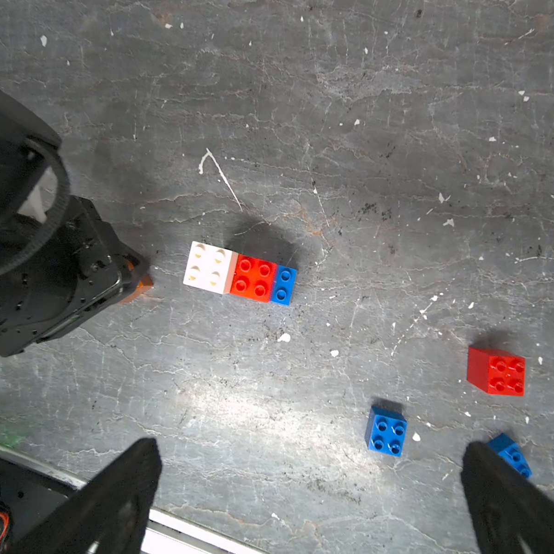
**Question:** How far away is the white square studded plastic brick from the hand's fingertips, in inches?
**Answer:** 6.8

